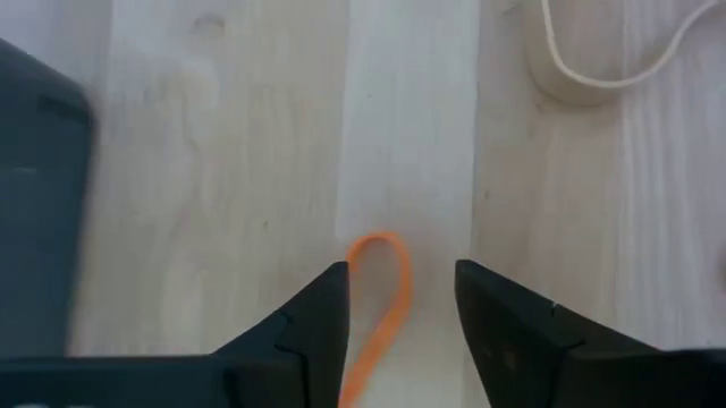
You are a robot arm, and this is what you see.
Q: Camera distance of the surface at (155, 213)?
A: Approximately 13.5 centimetres
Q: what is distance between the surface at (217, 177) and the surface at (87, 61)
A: Approximately 7.1 centimetres
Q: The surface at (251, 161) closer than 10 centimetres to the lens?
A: No
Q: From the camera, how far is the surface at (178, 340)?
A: Approximately 13.1 centimetres
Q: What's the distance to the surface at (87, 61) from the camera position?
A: Approximately 14.0 centimetres
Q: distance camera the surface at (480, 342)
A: Approximately 8.7 centimetres
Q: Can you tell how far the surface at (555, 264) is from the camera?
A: Approximately 12.0 centimetres
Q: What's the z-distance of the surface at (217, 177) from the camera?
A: Approximately 13.3 centimetres
